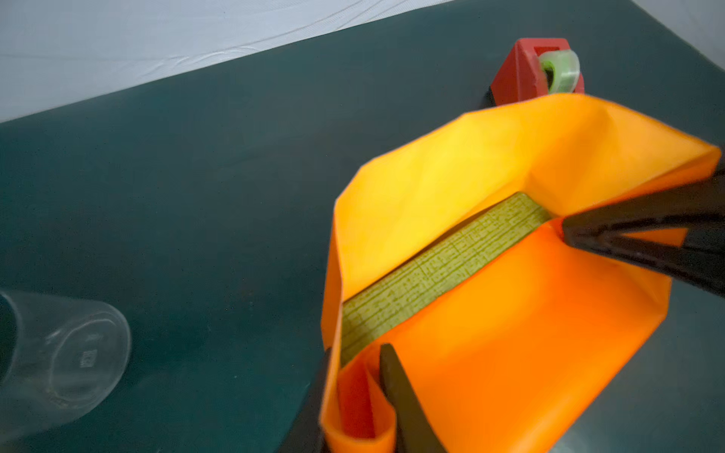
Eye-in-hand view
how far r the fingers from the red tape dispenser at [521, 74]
33.8 cm
